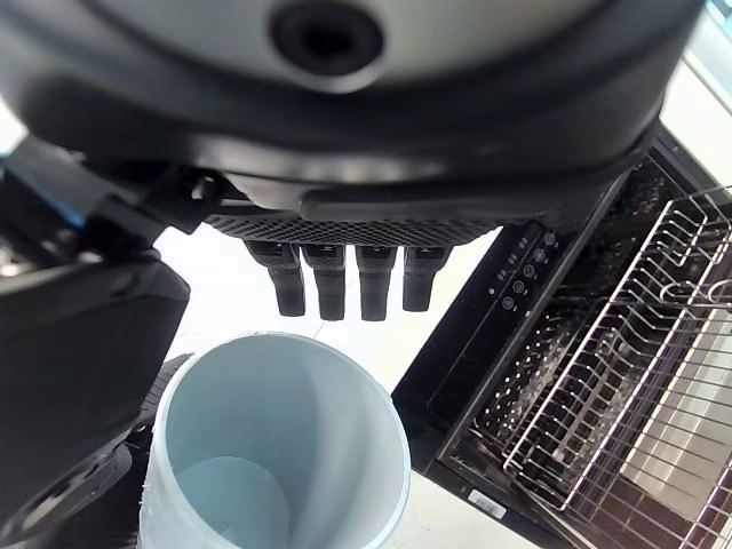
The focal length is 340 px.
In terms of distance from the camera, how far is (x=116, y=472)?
0.400ft

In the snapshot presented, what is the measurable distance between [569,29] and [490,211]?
0.031m

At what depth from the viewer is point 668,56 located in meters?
0.042

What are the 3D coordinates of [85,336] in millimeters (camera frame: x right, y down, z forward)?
(-53, 9, 66)

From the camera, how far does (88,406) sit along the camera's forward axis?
0.251 ft

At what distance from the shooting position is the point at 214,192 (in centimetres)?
7.3

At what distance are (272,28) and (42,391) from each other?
2.95 inches

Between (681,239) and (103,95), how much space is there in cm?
64.8

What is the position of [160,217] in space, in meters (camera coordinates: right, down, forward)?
(-0.039, -0.014, 0.067)

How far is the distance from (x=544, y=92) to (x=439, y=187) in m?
0.020

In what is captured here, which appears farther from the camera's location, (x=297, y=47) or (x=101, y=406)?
(x=101, y=406)

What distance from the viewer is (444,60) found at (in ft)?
0.136

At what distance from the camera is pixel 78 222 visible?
0.060 m

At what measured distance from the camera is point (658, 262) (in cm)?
48.5

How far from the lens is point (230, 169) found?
2.19 inches

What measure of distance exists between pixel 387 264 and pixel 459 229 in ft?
0.181

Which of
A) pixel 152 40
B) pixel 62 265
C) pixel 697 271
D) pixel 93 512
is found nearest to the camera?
pixel 152 40

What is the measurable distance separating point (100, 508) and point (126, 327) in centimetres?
12.0

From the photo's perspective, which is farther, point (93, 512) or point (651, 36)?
point (93, 512)

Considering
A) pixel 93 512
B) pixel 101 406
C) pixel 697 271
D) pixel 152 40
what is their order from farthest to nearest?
pixel 697 271
pixel 93 512
pixel 101 406
pixel 152 40

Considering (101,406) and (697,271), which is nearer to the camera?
(101,406)

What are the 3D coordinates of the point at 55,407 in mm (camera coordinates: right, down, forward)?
(-62, 24, 70)

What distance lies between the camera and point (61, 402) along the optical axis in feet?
0.230
